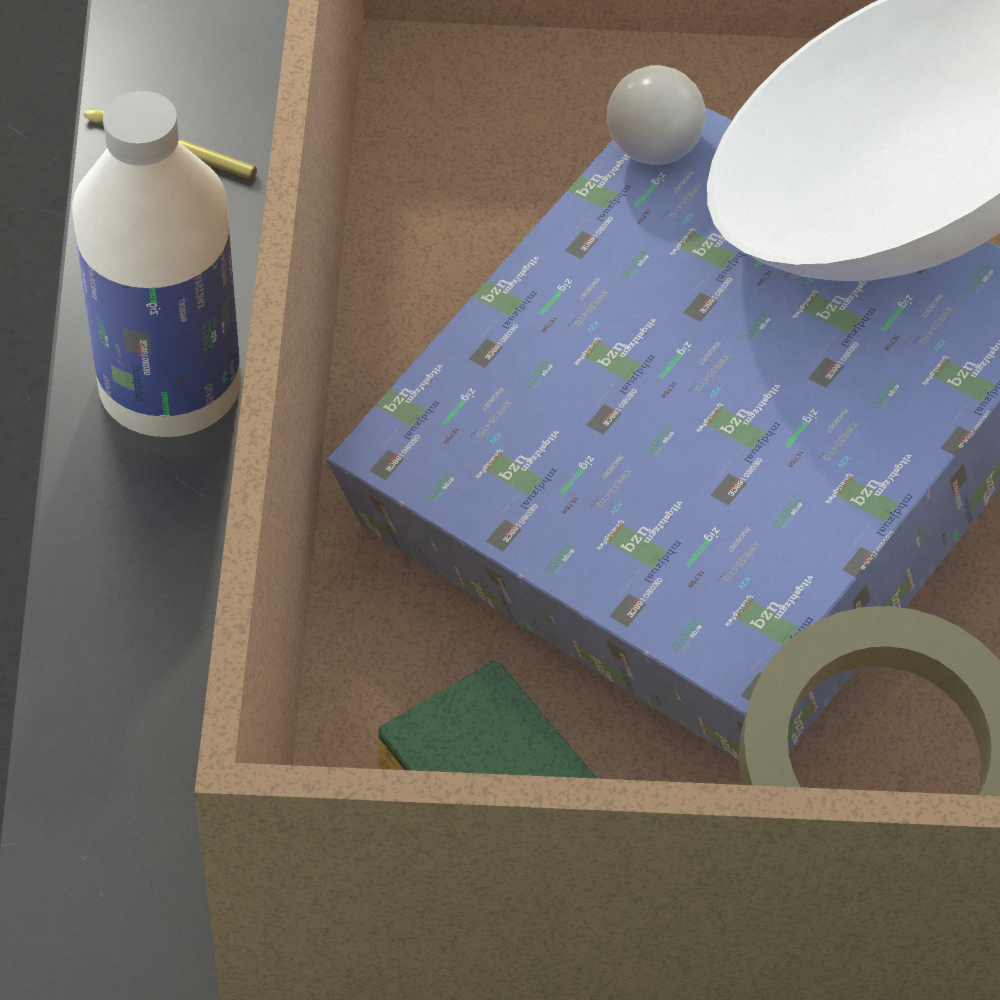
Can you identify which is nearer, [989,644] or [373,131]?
[989,644]

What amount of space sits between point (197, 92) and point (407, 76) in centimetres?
10.5

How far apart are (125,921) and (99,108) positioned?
455 mm

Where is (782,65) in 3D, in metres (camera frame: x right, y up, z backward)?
(0.122, 0.188, -1.207)

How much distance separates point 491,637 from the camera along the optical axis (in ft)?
3.919

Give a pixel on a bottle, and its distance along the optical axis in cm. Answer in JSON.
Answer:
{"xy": [157, 274], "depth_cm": 117.2}

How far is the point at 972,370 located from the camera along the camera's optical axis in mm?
1129

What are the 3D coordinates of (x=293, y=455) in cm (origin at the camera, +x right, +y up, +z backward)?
(-8.0, 1.7, -108.7)

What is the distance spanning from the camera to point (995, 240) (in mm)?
1339

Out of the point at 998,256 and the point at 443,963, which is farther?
the point at 998,256

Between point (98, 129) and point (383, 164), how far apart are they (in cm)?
14.3

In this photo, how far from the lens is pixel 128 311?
1193 mm

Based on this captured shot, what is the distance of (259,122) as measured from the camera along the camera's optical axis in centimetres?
138.0

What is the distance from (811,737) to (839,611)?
0.308 feet

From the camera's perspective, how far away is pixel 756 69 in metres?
1.406

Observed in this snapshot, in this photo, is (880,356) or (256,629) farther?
(880,356)

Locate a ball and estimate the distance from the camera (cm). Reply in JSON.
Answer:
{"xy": [656, 115], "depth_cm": 119.2}

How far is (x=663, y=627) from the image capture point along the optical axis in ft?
3.606

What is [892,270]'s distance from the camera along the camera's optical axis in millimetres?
1093
